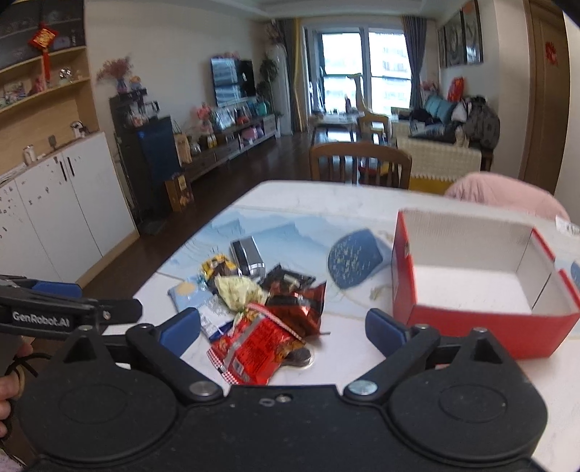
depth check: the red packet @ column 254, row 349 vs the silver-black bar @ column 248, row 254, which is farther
The silver-black bar
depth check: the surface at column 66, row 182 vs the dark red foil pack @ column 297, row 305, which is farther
The surface at column 66, row 182
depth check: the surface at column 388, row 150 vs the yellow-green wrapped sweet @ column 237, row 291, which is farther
The surface at column 388, row 150
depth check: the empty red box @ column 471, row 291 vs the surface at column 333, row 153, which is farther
The surface at column 333, row 153
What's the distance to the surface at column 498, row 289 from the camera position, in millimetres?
Around 369 mm
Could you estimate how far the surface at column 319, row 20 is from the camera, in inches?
Around 140.4 in
